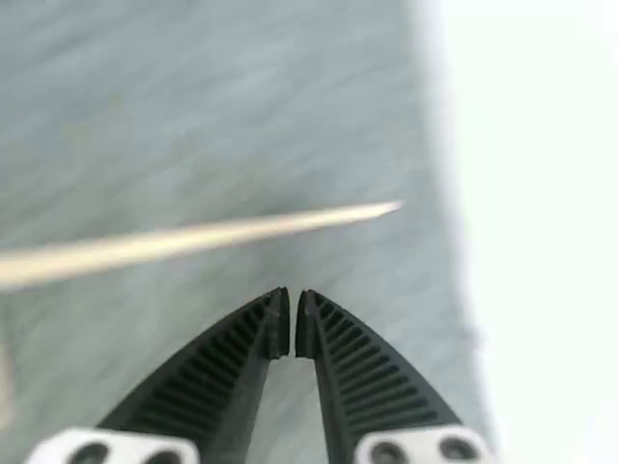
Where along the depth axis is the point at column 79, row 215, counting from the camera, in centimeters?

14.7 cm

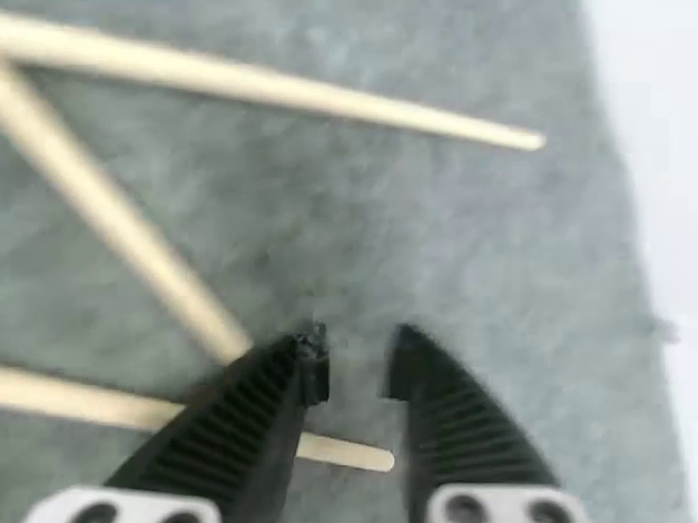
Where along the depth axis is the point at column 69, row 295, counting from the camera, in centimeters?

9.8 cm

